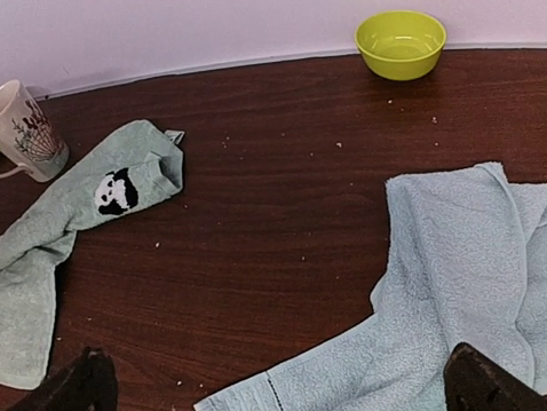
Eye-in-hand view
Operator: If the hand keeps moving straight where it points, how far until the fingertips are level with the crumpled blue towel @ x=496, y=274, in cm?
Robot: 14.3 cm
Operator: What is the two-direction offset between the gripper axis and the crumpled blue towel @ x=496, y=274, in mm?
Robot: 172 mm to the right / 94 mm down
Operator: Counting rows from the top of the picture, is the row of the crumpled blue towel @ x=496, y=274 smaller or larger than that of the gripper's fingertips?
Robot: smaller
